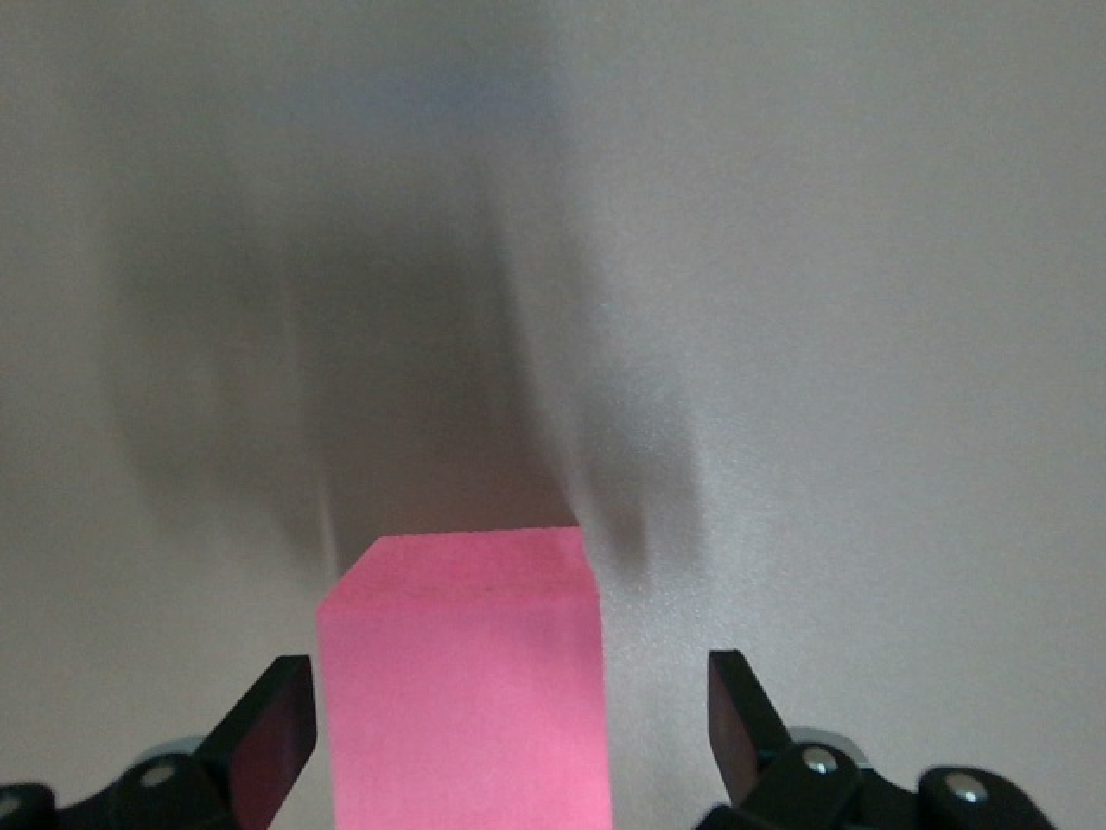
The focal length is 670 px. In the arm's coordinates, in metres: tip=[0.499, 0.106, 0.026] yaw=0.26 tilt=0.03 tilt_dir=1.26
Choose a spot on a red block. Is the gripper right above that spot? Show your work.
Red block: pixel (467, 683)
Where the gripper would land: (512, 661)
Gap right in the image ≈ -0.007 m
Gap up in the image ≈ 0.007 m (measured in the arm's xy plane; from this camera angle, the point appears below the landing spot)
Image right, in the arm's axes = (cos(yaw), sin(yaw)) = (cos(0.26), sin(0.26)) = (0.966, 0.257)
Image up, in the arm's axes = (-sin(yaw), cos(yaw)) = (-0.257, 0.966)
Move = gap right · image right + gap up · image up = -0.007 · (0.966, 0.257) + 0.007 · (-0.257, 0.966) = (-0.009, 0.005) m
New position = tip + move = (0.499, 0.106) + (-0.009, 0.005) = (0.490, 0.111) m
Distance to move = √((-0.009)² + 0.005²) = 0.010 m
Lined up (within 0.02 m)? 0.010 < 0.02, so yes
